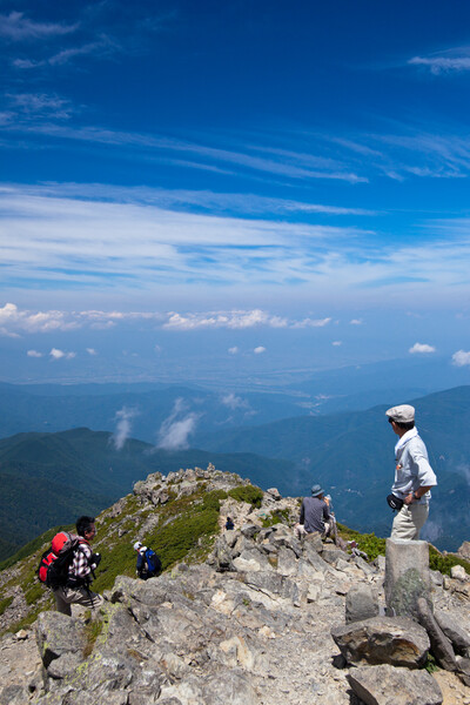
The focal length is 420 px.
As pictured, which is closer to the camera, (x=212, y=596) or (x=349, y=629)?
(x=349, y=629)

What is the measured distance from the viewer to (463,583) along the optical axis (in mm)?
16297

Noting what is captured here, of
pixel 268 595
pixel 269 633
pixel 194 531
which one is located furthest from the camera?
pixel 194 531

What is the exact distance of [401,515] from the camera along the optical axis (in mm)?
10047

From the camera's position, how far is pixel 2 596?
4556 centimetres

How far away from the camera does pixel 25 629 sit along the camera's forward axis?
18531 mm

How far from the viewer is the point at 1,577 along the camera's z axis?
184ft

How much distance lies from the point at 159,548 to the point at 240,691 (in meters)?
21.8

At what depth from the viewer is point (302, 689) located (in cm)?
927

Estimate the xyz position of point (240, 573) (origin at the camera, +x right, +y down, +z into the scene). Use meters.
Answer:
(0.20, 8.49, 16.09)

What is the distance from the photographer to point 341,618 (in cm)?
1316

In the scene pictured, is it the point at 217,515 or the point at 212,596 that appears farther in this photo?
the point at 217,515

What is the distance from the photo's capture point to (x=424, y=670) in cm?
824

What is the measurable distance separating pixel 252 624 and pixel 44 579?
6.01m

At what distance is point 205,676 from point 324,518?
1129 centimetres

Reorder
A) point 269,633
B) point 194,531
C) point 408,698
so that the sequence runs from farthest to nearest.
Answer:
point 194,531 → point 269,633 → point 408,698

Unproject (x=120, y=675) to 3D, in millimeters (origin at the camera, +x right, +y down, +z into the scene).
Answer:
(-2331, 6564, 8539)

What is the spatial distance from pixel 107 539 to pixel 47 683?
37817 millimetres

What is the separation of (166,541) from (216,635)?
20028 mm

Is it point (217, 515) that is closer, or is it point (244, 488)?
point (217, 515)

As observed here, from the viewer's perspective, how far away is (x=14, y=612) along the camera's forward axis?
38750 millimetres

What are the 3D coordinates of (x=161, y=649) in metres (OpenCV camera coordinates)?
(-1.78, 7.19, 10.17)

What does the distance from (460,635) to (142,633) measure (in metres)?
7.47
